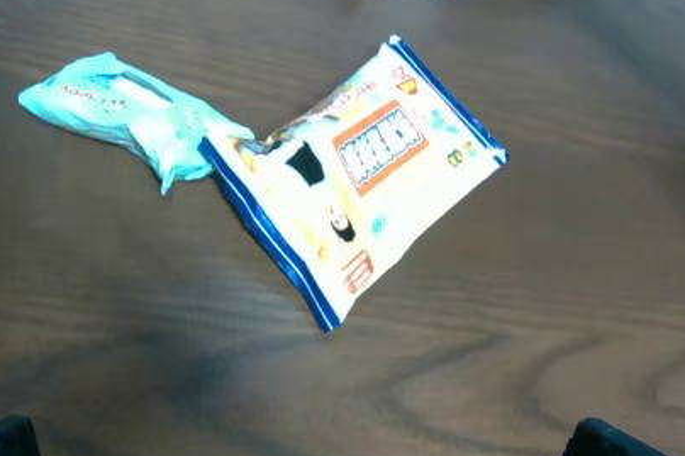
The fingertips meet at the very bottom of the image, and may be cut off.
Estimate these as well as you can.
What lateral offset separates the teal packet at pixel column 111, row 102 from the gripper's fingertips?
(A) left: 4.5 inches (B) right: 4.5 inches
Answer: A
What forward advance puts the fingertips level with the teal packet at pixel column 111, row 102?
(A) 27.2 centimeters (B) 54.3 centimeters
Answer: A
